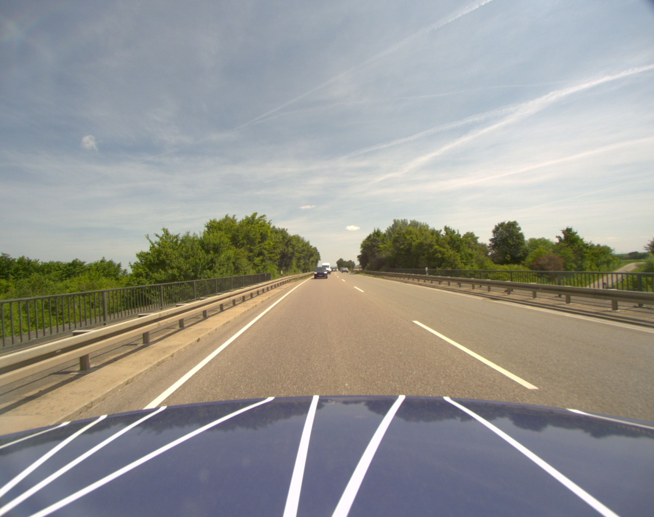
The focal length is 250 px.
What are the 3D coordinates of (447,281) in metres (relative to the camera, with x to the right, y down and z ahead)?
(7.52, 1.49, 16.33)

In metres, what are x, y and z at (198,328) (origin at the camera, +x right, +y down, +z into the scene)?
(-3.57, 1.94, 6.81)

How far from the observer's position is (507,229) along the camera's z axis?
204 feet

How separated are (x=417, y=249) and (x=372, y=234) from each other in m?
27.4

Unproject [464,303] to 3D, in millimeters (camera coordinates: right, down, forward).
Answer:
(5667, 1882, 10741)

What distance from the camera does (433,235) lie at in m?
34.1

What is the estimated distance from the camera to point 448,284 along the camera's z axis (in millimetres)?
16809

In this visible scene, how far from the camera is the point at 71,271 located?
29.6 m

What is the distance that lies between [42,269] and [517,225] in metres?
85.6

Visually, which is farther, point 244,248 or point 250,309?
point 244,248

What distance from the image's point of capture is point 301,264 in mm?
51204

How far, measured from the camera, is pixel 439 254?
94.0ft

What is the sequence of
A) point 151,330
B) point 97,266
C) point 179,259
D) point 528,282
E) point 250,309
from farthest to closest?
point 97,266, point 179,259, point 528,282, point 250,309, point 151,330

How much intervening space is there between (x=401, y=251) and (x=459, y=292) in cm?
2196

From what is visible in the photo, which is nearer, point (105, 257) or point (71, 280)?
point (71, 280)

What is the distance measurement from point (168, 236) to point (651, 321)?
2441cm

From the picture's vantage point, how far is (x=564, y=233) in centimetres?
5807

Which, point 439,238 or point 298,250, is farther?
point 298,250

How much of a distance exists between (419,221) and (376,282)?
27795 mm

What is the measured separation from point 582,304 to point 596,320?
2547 millimetres

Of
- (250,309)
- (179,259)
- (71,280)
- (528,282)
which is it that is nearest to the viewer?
(250,309)

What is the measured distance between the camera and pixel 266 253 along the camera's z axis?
96.2ft

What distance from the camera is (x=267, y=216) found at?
33.2 metres
